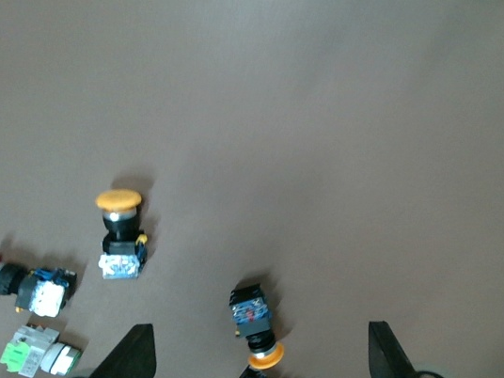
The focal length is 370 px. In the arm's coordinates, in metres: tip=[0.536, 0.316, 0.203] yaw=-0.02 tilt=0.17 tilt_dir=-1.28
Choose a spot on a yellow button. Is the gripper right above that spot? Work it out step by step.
Yellow button: pixel (116, 200)
Spot straight below the gripper: (261, 200)
Gap right in the image ≈ -0.127 m
Gap up in the image ≈ 0.013 m
Image right, in the arm's axes = (cos(yaw), sin(yaw)) = (cos(-0.02), sin(-0.02)) = (1.000, -0.020)
Image up, in the arm's axes = (-sin(yaw), cos(yaw)) = (0.020, 1.000)
Move = gap right × image right + gap up × image up = -0.127 × (1.000, -0.020) + 0.013 × (0.020, 1.000) = (-0.127, 0.016) m
Goal = tip + move = (0.536, 0.316) + (-0.127, 0.016) = (0.409, 0.332) m
Distance to move = √((-0.127)² + 0.016²) = 0.128 m
Lined up (within 0.02 m)? 0.128 ≥ 0.02, so no
